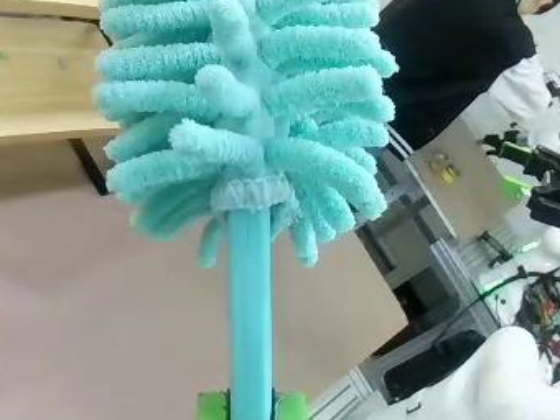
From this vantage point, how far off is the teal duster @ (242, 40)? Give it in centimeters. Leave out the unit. 11.9
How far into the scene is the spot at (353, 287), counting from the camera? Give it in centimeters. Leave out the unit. 120.9
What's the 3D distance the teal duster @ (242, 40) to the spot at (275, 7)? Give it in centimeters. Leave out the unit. 1.3
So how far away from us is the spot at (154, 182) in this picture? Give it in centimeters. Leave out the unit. 12.2
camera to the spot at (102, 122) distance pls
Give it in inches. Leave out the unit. 27.6
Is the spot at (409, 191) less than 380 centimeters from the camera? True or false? true
